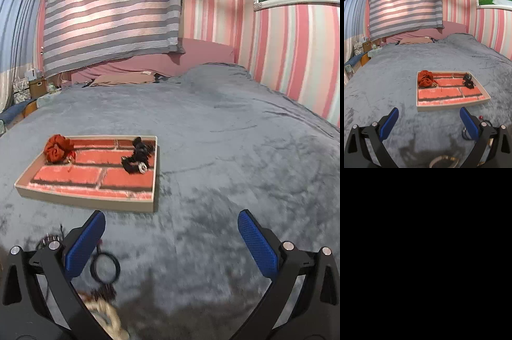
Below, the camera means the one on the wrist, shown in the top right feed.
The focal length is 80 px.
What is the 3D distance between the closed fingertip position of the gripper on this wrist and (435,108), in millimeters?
143

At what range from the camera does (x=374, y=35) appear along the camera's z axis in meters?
1.298

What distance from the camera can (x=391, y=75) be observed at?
18.42 inches

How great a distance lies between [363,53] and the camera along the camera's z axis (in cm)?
130.1

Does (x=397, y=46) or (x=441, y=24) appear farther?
(x=441, y=24)

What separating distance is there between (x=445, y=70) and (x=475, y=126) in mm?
483

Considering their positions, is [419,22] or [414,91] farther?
[419,22]

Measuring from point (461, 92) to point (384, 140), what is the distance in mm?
372

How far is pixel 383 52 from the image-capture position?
0.939m

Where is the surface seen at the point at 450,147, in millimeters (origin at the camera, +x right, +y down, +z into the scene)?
(66, 183, 170)

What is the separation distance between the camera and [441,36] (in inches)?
63.11

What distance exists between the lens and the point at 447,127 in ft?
0.737

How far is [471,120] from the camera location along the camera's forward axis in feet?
0.247

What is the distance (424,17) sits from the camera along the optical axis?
4.237 ft

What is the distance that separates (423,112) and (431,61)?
474 millimetres

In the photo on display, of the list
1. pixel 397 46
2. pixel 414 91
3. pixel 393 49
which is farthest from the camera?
pixel 397 46

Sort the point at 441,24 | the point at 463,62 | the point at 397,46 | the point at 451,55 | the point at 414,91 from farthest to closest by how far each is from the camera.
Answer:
the point at 441,24
the point at 397,46
the point at 451,55
the point at 463,62
the point at 414,91

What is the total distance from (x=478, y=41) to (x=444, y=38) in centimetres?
81.7

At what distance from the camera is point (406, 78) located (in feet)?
1.448

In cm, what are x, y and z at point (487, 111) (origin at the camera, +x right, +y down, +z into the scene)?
(26.0, 11.9, 26.3)

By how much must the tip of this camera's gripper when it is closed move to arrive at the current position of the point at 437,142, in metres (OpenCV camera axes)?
(0.026, 0.134, 0.056)

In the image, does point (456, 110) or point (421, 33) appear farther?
point (421, 33)

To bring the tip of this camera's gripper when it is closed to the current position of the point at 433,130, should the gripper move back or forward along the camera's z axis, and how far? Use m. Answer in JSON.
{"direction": "forward", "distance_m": 0.086}

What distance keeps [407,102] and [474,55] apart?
866 millimetres

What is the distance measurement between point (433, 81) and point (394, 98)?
8.37 inches

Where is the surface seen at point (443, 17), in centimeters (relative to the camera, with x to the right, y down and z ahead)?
(38.5, -164.0, 141.8)

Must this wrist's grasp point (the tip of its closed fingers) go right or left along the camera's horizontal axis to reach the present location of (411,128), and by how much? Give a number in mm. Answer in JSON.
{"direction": "left", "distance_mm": 55}
